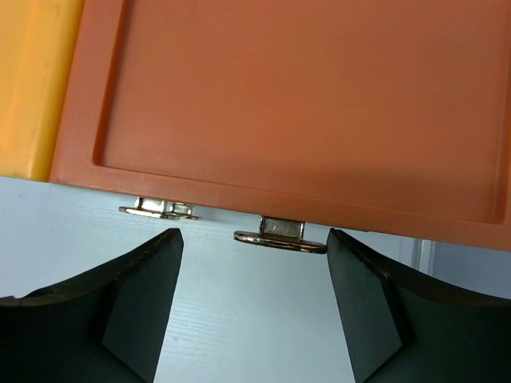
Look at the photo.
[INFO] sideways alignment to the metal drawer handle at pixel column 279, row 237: right 11 millimetres
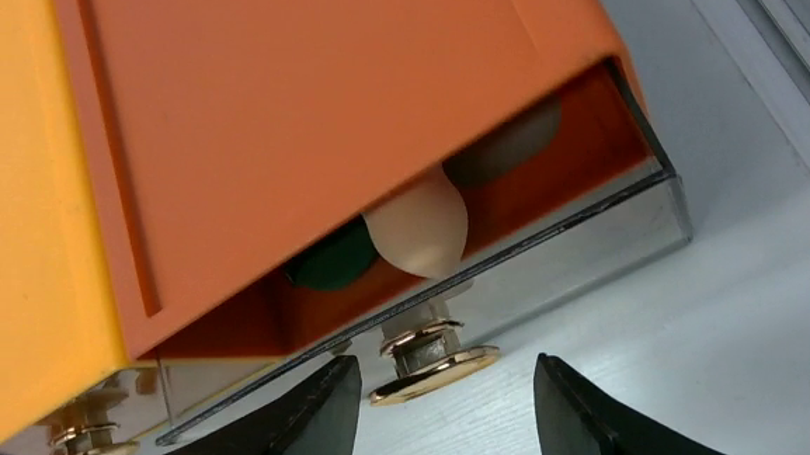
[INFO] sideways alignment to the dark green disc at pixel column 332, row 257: left 41 millimetres
